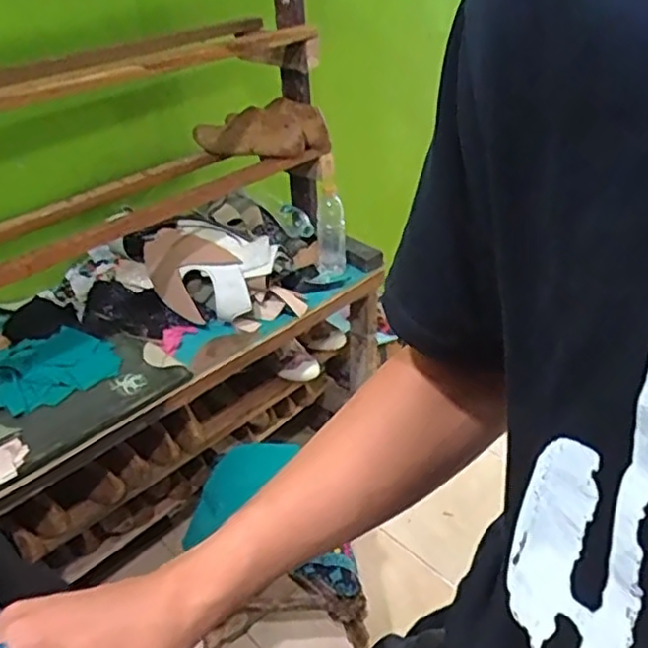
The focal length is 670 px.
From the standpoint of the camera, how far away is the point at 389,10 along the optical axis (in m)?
1.71

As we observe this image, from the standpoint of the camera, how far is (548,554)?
0.931 feet

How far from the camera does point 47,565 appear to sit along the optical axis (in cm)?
121.9

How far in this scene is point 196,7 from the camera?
1.37 m

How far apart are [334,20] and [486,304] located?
4.589 ft

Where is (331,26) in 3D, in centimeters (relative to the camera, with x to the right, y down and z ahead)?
(1.7, -69.6, 157.3)

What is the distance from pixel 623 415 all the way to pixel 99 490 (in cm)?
108.7

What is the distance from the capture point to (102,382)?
3.652 feet

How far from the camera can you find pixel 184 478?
55.38 inches

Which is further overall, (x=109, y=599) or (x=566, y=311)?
(x=109, y=599)

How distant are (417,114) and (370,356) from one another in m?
0.81

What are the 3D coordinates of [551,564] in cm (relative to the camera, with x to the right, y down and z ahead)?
(9.5, 10.1, 28.2)

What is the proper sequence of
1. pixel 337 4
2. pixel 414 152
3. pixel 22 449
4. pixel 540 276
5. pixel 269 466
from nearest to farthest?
pixel 540 276, pixel 22 449, pixel 269 466, pixel 337 4, pixel 414 152

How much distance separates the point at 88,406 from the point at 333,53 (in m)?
1.04

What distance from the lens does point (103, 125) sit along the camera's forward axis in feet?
4.31

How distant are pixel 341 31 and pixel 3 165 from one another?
84.9 centimetres

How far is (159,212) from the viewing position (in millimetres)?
1111

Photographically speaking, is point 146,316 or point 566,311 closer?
point 566,311

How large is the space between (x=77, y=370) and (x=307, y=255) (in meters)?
0.54

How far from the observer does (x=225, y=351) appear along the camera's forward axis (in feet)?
3.89

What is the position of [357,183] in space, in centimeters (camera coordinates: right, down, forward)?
(9.5, -39.0, 187.2)

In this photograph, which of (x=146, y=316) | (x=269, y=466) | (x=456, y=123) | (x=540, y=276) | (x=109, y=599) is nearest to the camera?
(x=540, y=276)

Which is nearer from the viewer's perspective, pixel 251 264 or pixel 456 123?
pixel 456 123
